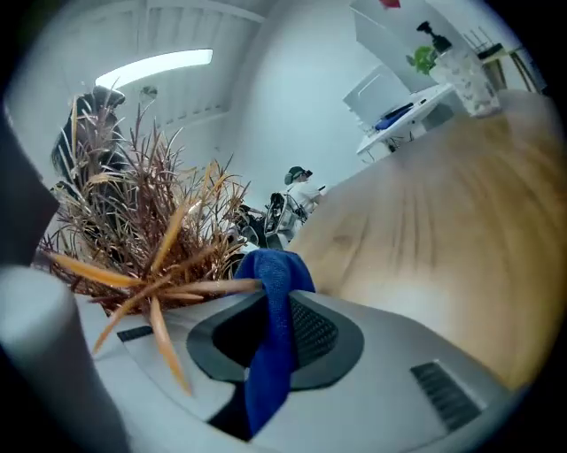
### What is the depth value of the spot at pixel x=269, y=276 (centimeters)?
around 9.9 cm

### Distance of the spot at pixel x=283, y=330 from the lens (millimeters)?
around 89 mm

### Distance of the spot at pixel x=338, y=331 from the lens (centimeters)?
around 4.9 cm

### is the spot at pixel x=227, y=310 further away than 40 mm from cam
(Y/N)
Y

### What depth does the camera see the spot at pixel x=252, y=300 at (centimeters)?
around 8.1 cm

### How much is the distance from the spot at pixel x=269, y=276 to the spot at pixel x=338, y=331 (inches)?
around 2.5 in

